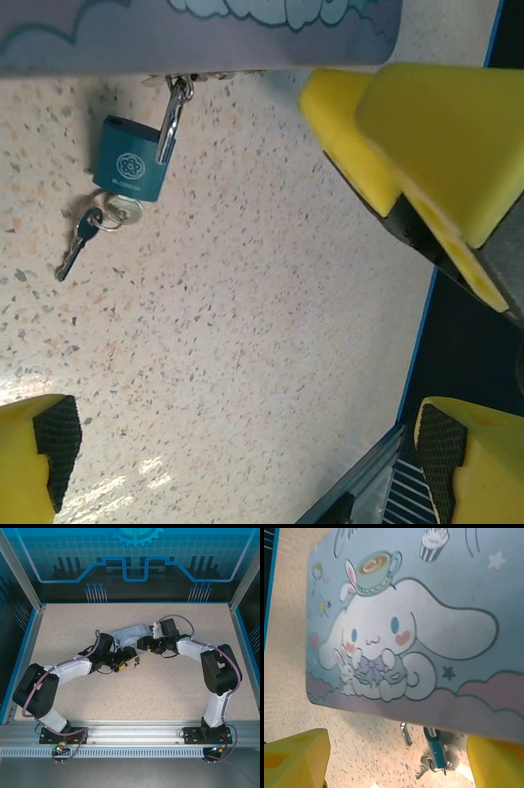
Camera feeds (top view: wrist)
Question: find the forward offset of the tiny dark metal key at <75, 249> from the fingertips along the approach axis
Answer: 7.3 cm or so.

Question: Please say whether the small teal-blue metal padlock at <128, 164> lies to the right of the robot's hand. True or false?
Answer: False

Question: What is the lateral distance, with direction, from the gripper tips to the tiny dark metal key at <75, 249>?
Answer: Should be 6.3 cm to the left.

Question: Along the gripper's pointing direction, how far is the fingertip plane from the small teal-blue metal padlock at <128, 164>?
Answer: Approximately 8.1 cm.

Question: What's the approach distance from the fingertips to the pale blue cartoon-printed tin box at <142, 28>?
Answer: 1.9 cm.

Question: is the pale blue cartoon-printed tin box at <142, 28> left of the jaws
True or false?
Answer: True

